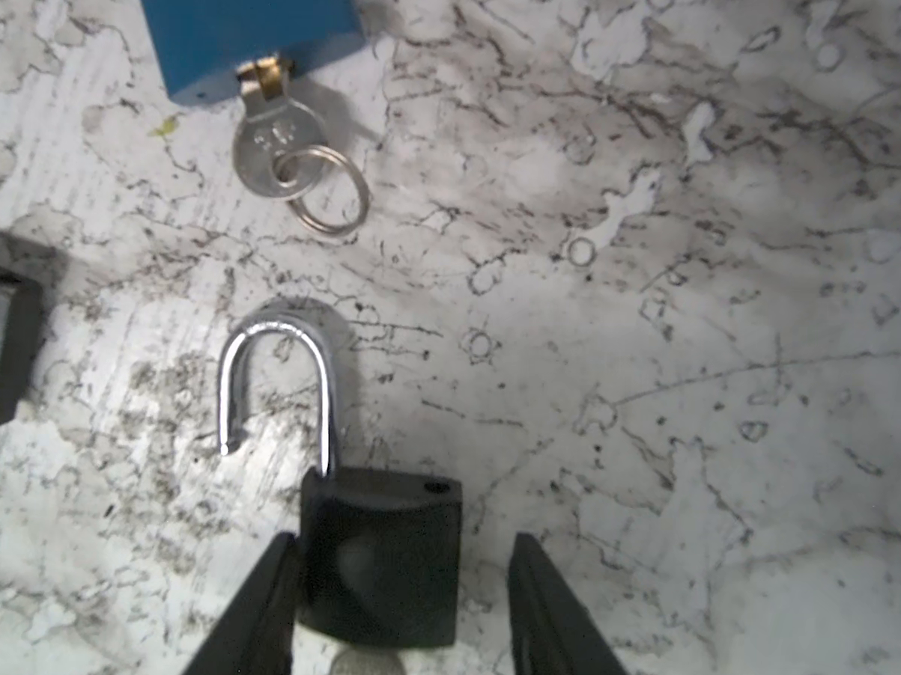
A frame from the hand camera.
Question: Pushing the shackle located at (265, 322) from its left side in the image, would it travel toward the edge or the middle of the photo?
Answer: the middle

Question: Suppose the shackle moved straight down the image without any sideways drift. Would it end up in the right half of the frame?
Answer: no

